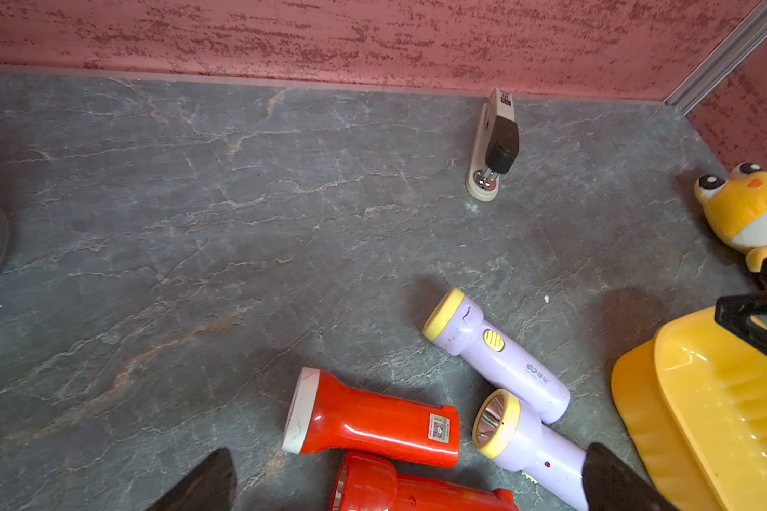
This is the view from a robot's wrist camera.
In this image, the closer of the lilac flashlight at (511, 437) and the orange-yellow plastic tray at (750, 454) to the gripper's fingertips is the lilac flashlight.
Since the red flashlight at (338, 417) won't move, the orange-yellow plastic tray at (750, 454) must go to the left in the image to meet it.
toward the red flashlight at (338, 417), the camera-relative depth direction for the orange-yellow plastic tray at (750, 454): closer
